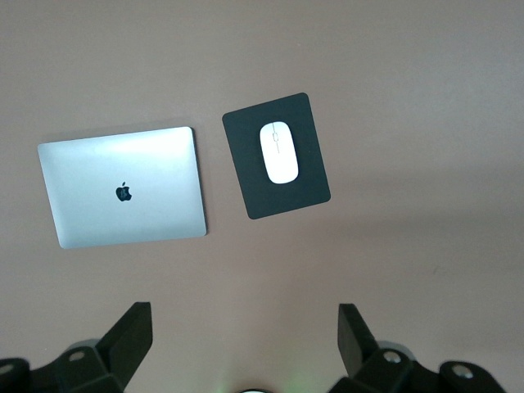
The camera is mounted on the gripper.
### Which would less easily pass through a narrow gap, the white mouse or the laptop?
the laptop

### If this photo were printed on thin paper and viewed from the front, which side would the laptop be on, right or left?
left

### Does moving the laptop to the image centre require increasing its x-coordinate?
yes

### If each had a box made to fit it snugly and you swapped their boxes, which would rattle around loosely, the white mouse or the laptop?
the white mouse

